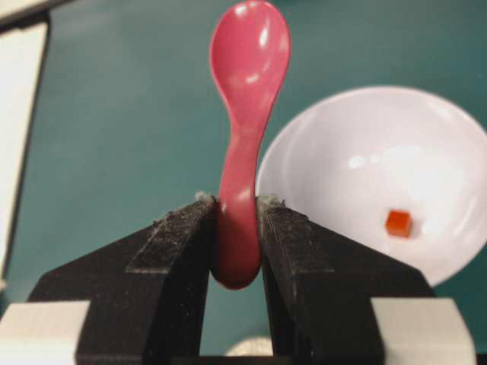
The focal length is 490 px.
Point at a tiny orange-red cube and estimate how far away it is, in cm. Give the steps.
Location: (397, 222)
Endpoints: (396, 237), (401, 210)
Size in pixels = √((401 − 396)² + (237 − 210)²) = 27 px
Physical size ≈ 1.9 cm
Depth = focal length × physical size / size in pixels = 490 × 1.9 / 27 = 34.5 cm
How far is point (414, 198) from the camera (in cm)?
36.1
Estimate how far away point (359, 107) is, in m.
0.362
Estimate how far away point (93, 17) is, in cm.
65.6
